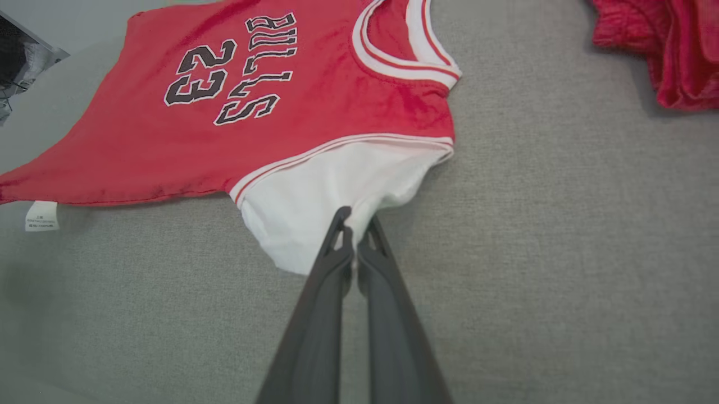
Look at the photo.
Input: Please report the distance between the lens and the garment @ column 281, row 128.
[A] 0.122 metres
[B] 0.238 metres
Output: B
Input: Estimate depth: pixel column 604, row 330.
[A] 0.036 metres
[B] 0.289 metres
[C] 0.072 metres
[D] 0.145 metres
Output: D
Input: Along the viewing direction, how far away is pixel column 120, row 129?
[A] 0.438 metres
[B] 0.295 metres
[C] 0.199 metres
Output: B
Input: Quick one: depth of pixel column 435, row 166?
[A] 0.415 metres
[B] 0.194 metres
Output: B
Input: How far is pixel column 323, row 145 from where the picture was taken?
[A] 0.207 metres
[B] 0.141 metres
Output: A
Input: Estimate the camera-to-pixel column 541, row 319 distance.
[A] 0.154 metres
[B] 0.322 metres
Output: A
